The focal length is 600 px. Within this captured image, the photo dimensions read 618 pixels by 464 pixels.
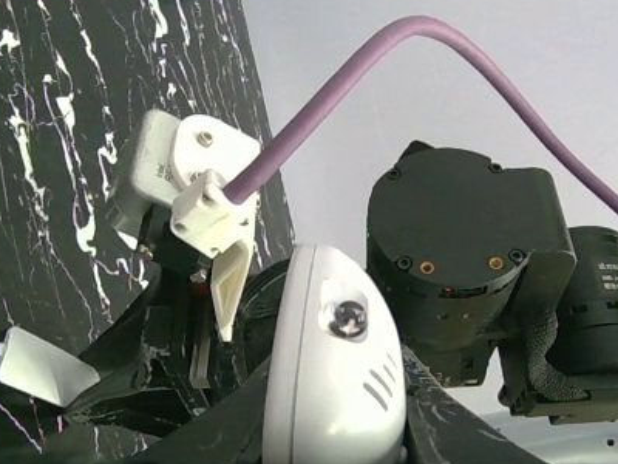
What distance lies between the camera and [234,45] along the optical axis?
2.324 ft

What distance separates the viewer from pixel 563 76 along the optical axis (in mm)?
749

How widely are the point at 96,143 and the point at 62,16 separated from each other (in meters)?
0.079

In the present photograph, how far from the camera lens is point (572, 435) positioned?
0.443 m

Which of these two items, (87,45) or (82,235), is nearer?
(82,235)

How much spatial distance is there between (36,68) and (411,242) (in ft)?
0.861

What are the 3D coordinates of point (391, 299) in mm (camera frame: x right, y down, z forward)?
(29, 23, 206)

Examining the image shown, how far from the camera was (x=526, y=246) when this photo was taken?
188 millimetres

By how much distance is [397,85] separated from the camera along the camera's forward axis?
2.603ft

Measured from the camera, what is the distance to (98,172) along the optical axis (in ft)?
1.270

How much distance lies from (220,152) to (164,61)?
1.108 ft

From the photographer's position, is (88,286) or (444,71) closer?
(88,286)

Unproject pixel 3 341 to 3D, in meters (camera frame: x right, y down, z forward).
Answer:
(-0.140, 0.050, 0.283)

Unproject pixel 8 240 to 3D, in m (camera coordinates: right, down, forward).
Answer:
(-0.145, 0.005, 0.301)

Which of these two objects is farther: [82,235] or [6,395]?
[82,235]

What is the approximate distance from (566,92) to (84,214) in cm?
61.9

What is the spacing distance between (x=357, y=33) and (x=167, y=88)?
36.7 centimetres

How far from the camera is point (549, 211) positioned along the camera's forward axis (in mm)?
195

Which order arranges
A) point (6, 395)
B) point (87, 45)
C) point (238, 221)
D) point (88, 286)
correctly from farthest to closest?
point (87, 45)
point (88, 286)
point (6, 395)
point (238, 221)

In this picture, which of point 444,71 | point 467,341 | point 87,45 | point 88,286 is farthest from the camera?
point 444,71

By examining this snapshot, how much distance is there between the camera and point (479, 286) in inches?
7.17

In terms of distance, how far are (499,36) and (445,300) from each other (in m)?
0.662

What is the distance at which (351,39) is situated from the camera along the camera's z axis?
0.800m
